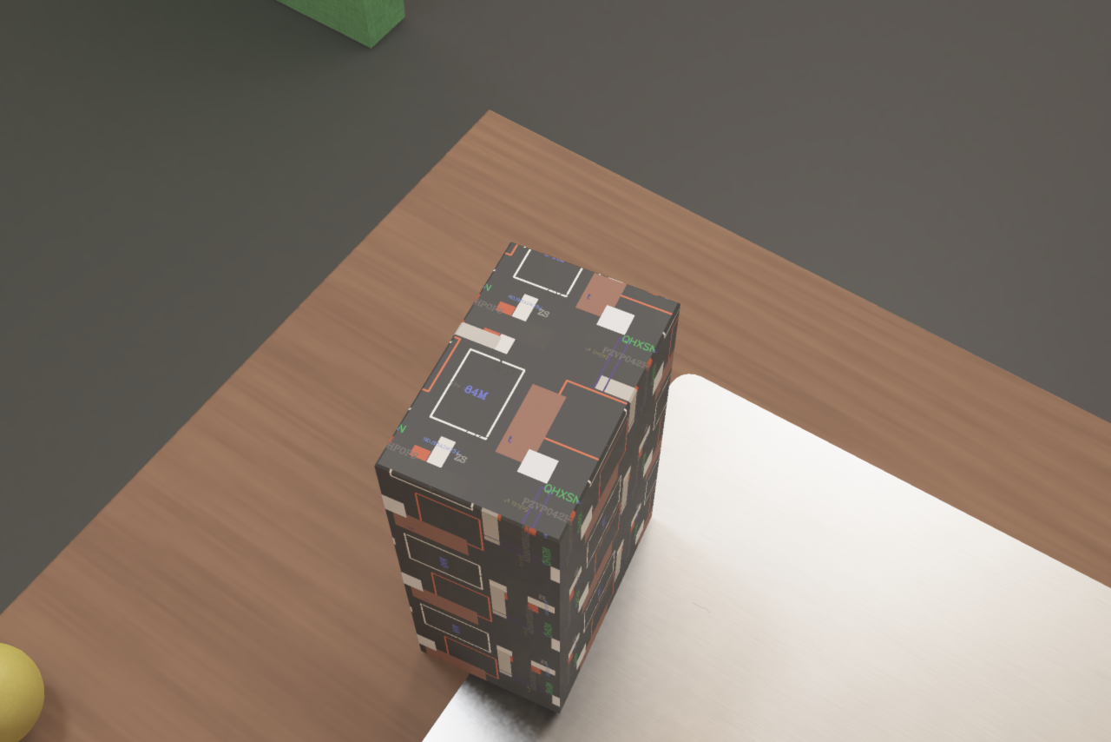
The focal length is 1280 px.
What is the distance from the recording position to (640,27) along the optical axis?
1654 millimetres

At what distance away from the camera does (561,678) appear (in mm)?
487

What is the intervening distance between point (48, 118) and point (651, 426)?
1321 millimetres

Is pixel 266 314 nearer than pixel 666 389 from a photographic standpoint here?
No

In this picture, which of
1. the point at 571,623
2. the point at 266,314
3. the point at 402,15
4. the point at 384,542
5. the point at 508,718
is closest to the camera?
the point at 571,623

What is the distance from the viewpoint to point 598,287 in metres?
0.436

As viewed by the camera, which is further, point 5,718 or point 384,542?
point 384,542

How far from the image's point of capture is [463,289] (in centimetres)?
63.7

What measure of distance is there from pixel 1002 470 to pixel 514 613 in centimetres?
25.6

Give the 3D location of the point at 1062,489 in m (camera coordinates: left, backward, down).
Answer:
(-0.227, -0.576, 0.053)

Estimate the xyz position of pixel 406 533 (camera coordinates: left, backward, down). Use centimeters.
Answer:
(5.0, -43.4, 5.5)

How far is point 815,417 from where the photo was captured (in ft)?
1.956

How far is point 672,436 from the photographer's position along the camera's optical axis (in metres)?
0.590

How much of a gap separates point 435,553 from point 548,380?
73mm

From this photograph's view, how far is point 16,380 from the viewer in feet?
4.476

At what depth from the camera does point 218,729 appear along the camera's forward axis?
518 millimetres

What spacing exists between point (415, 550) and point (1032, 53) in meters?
1.429
